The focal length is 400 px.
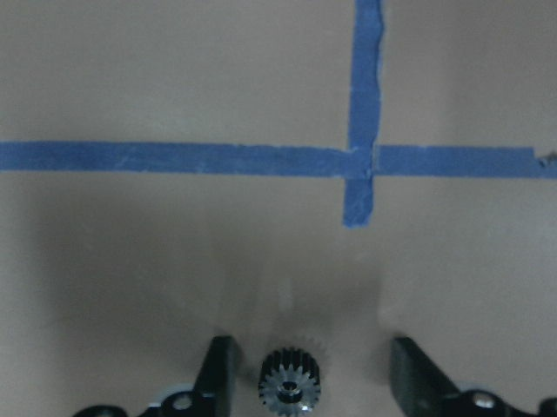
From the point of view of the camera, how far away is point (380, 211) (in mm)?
135

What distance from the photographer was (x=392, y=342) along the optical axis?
0.146m

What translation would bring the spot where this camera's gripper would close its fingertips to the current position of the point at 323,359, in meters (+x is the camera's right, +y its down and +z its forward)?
(0.003, -0.002, -0.012)

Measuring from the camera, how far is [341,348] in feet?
0.484

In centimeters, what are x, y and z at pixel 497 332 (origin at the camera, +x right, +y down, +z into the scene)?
(7.7, 4.4, 14.4)

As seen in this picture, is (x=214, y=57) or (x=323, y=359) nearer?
(x=214, y=57)

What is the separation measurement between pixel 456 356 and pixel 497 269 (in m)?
0.036

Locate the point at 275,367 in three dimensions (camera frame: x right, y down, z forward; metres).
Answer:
(-0.002, 0.055, 0.140)

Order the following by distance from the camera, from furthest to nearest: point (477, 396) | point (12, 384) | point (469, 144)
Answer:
point (12, 384) → point (469, 144) → point (477, 396)

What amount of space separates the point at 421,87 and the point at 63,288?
0.461 feet

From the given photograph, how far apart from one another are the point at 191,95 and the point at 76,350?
10.4cm

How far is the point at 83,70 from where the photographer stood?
0.128m

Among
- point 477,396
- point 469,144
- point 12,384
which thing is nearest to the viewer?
point 477,396

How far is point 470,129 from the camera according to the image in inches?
5.03

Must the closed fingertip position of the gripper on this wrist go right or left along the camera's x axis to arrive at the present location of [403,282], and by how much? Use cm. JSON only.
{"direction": "right", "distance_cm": 3.0}

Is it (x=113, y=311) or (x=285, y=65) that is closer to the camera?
(x=285, y=65)

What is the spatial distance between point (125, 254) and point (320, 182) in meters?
0.072

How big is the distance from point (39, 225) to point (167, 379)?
2.87 inches

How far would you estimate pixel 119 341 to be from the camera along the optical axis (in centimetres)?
15.0

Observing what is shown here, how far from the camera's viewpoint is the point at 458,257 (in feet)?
0.452

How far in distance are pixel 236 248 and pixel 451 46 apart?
9.4 centimetres

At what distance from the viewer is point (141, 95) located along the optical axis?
12.9cm

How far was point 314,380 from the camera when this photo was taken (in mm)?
139

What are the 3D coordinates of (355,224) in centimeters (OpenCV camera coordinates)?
(2.5, 0.5, 13.6)

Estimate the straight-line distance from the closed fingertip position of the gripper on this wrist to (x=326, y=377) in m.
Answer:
0.012
